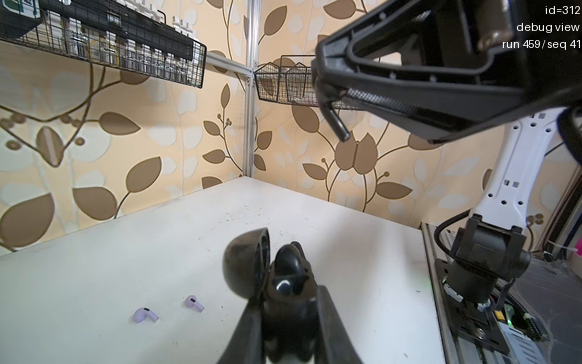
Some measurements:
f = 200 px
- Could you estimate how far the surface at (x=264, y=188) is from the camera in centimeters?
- about 79.4 centimetres
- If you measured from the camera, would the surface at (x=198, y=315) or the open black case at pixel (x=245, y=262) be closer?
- the open black case at pixel (x=245, y=262)
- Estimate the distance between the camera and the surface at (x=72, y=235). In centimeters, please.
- about 43.4 centimetres
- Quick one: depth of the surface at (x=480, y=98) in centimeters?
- about 7.9 centimetres
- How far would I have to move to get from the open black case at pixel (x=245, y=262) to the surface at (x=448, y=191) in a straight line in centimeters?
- about 73.9 centimetres
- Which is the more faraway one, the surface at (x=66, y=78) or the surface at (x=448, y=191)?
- the surface at (x=448, y=191)
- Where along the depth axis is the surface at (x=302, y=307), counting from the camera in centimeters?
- about 7.1 centimetres
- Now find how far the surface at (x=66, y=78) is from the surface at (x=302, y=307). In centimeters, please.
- about 61.4 centimetres
